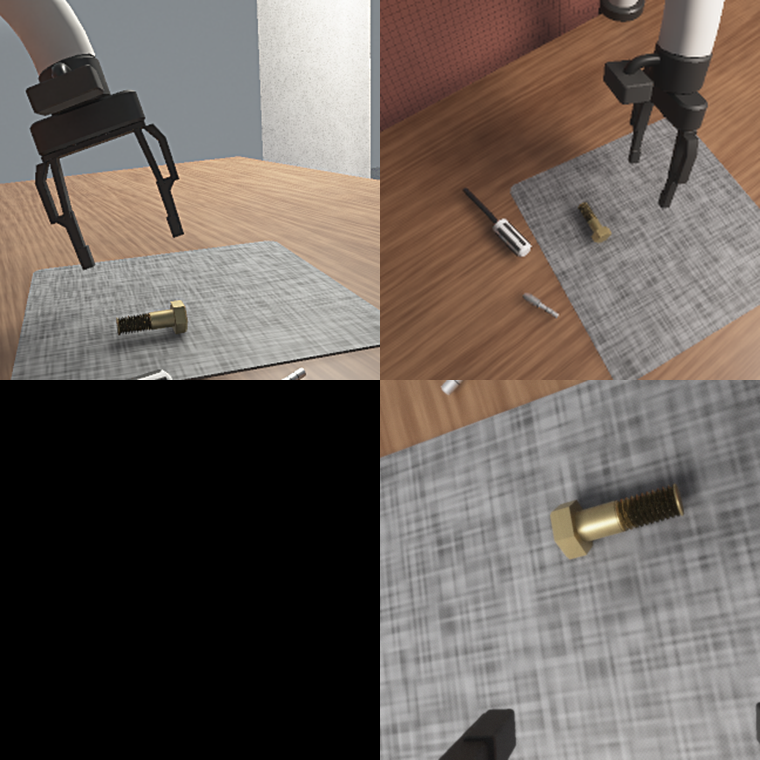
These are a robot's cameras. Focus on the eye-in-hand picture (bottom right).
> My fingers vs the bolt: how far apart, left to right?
Roughly 0.011 meters to the left for the bolt.
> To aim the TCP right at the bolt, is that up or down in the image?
Up, in the camera frame.
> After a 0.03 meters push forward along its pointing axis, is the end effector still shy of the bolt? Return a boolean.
true
